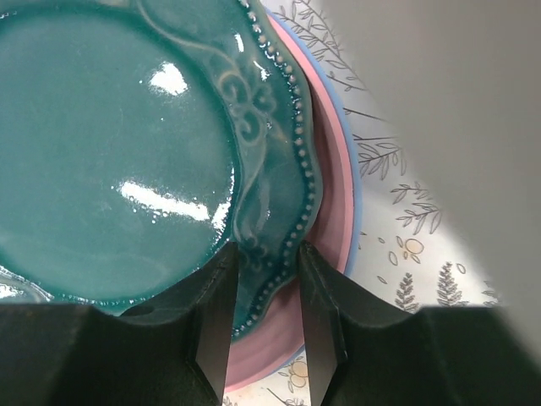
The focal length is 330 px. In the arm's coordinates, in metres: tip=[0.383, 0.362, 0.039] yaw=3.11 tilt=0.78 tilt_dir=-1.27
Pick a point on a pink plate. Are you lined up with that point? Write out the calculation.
Pink plate: at (325, 194)
Where the gripper would land if lowered vertically: (267, 249)
Error right in the picture ≈ 0.025 m
Error up in the picture ≈ 0.025 m
Picture right, in the arm's axes = (cos(yaw), sin(yaw)) = (cos(3.11), sin(3.11)) = (-1.000, 0.032)
Picture up, in the arm's axes = (-sin(yaw), cos(yaw)) = (-0.032, -1.000)
Move = error right × picture right + error up × picture up = 0.025 × (-1.000, 0.032) + 0.025 × (-0.032, -1.000) = (-0.026, -0.024) m
Target = tip + move = (0.383, 0.362) + (-0.026, -0.024) = (0.357, 0.338) m
Distance to move = √((-0.026)² + (-0.024)²) = 0.035 m
Lined up (within 0.02 m)? 0.035 ≥ 0.02, so no
